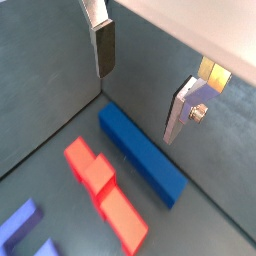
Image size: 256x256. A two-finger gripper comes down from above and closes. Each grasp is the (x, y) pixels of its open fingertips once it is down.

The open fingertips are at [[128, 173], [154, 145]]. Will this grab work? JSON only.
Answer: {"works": true}

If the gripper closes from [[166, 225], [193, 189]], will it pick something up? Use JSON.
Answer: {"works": false, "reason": "off_balance"}

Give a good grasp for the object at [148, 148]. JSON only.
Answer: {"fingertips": [[129, 176], [155, 145]]}

